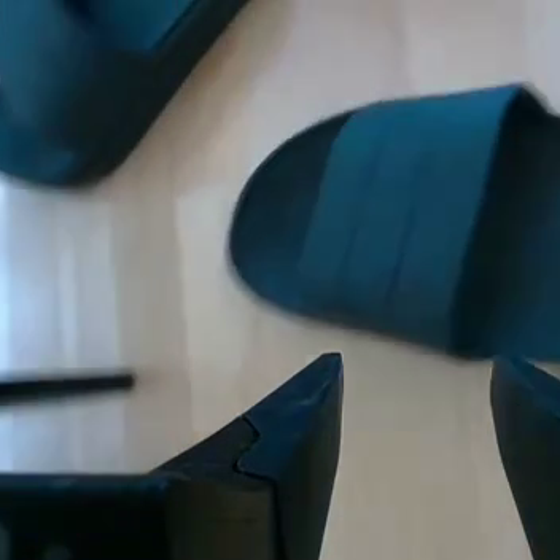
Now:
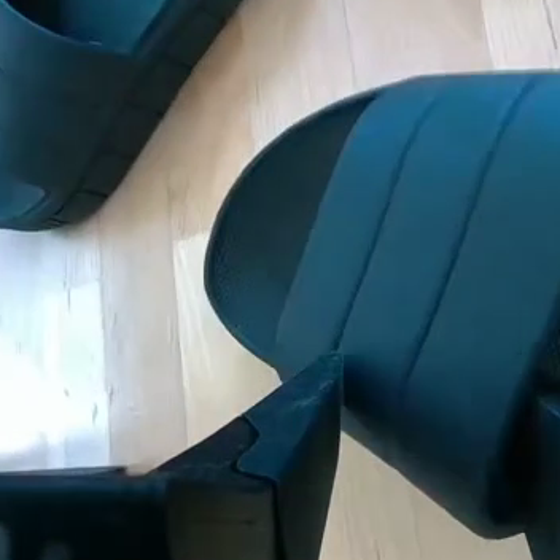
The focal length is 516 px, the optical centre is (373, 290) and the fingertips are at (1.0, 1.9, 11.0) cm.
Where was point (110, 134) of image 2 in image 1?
[129, 115]
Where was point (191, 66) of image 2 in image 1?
[193, 63]
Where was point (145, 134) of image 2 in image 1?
[153, 115]
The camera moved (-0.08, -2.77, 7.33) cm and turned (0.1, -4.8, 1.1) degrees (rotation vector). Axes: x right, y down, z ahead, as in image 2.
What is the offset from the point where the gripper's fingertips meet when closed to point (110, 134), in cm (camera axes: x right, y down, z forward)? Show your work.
Same point in image 1: (129, 115)
Lens distortion: small
With the camera's turn undone = (129, 115) rotated by (-0.1, 4.8, -1.1) degrees = (177, 126)
Disparity in x = 177 - 110 = 67 px
Pixels from centre = 177 - 373 = -196 px
Depth = (focal length · move right - pixels from centre · move ahead) / disparity = (516 · (-0.08) - (-196) · 7.33) / 67 = (-41.28 - (-1436.68)) / 67 = 1395.4 / 67 = 20.8 cm
Right of the camera ≈ -10.7 cm
Down from the camera ≈ -6.4 cm
Offset = (right, down, depth) - fingertips = (-10.7, -6.4, 20.8) - (1.0, 1.9, 11.0) = (-11.7, -8.3, 9.8) cm
If I closed now, would that point be between the fingertips? no
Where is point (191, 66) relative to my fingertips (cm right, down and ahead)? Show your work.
Same point in image 1: (193, 63)
Lens distortion: small
With the camera's turn undone = (193, 63) rotated by (-0.1, 4.8, -1.1) degrees = (236, 73)
Disparity in x = 236 - 191 = 45 px
Pixels from centre = 236 - 373 = -137 px
Depth = (focal length · move right - pixels from centre · move ahead) / disparity = (516 · (-0.08) - (-137) · 7.33) / 45 = (-41.28 - (-1004.21)) / 45 = 962.93 / 45 = 21.4 cm
Right of the camera = (x - centre x) · depth / focal length = (191 - 373) · 21.4 / 516 = -7.5 cm
Down from the camera = (y - centre y) · depth / focal length = (66 - 290) · 21.4 / 516 = -9.3 cm
Offset = (right, down, depth) - fingertips = (-7.5, -9.3, 21.4) - (1.0, 1.9, 11.0) = (-8.5, -11.2, 10.4) cm
If I closed now, would that point be between the fingertips? no
